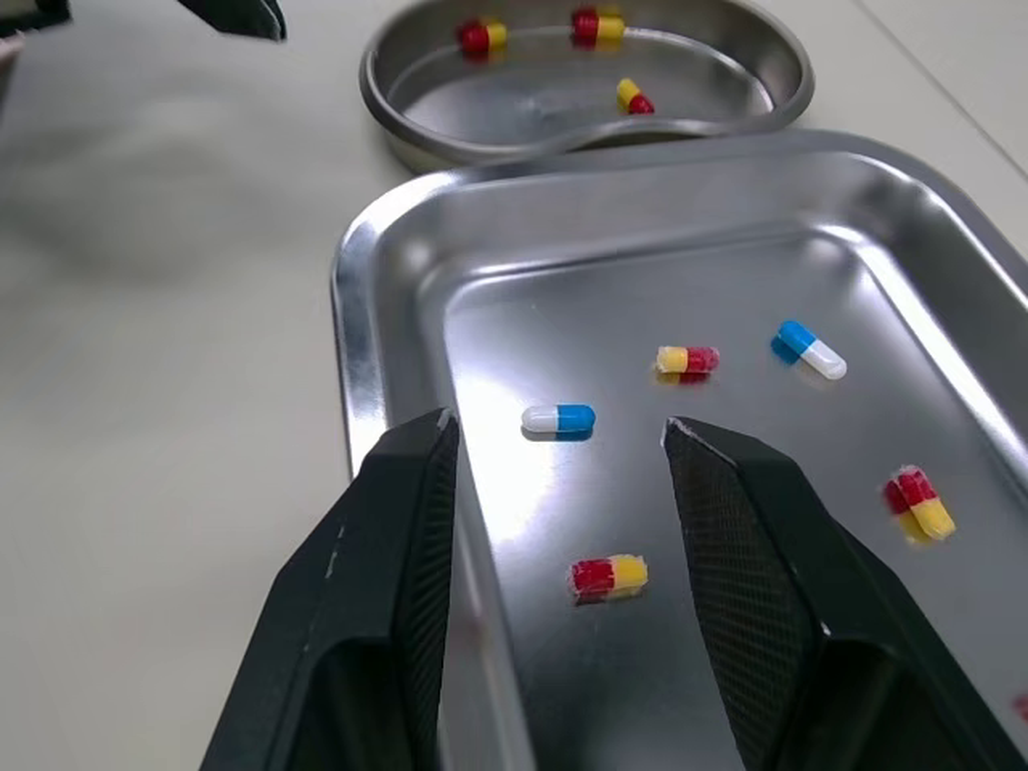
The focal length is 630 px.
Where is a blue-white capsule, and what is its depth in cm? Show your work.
Pixel: (562, 418)
Endpoints: (522, 419), (595, 419)
Span in the image = 595 - 522 = 73 px
Real span ~ 2.1 cm
Distance from the camera = focal length * real span / span in the image = 630 * 2.1 / 73 = 18.1 cm
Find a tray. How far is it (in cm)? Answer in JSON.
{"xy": [718, 68], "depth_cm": 29.3}
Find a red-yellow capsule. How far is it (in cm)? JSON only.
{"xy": [633, 100], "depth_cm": 27.8}
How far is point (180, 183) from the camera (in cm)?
23.8
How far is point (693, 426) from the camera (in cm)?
10.0
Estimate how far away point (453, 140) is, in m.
0.222
